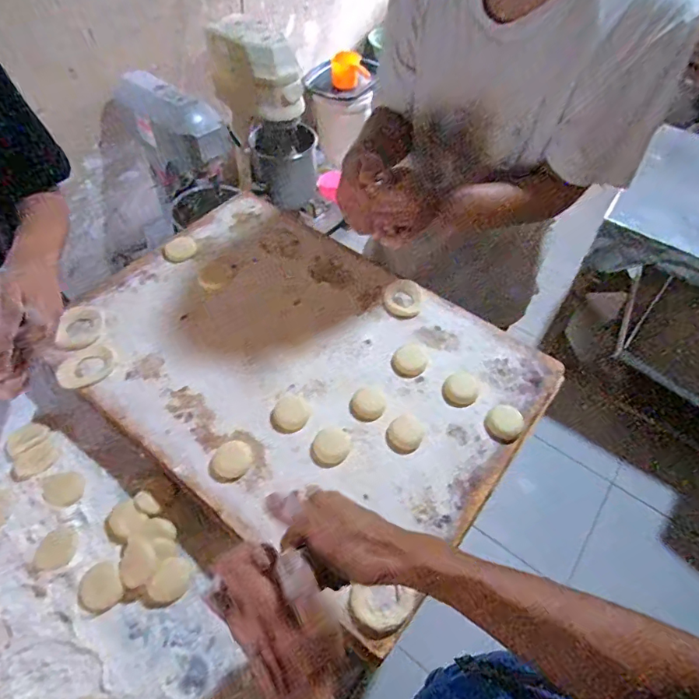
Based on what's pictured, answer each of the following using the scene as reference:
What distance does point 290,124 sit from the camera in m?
1.82

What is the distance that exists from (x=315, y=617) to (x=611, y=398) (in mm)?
1554

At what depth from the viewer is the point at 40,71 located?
1.71 metres

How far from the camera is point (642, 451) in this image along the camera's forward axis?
1.61m

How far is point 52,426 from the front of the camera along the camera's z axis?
2.032ft

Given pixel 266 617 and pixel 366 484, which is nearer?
pixel 266 617

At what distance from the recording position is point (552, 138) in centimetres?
73.3

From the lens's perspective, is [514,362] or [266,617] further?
[514,362]

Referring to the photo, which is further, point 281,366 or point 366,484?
point 281,366

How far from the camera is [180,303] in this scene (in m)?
0.69

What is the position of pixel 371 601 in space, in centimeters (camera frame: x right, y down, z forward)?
(2.1, 24.2, 46.1)

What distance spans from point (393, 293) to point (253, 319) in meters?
0.21

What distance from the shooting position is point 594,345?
5.038ft

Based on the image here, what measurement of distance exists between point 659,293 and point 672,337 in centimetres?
14.8

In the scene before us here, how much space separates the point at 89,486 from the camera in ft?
1.89

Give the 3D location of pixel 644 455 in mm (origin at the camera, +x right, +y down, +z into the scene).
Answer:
(998, 359, 1621)

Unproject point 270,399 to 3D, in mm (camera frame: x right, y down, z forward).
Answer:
(-98, 62, 597)

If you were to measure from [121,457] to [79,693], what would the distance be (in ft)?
0.80

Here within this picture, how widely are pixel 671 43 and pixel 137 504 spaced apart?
0.91 meters

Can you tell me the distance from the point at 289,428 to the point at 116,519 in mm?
219

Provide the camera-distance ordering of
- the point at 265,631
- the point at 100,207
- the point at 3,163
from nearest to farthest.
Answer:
the point at 265,631, the point at 3,163, the point at 100,207

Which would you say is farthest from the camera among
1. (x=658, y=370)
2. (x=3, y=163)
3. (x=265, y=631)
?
(x=658, y=370)

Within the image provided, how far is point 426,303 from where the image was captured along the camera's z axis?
0.69 meters
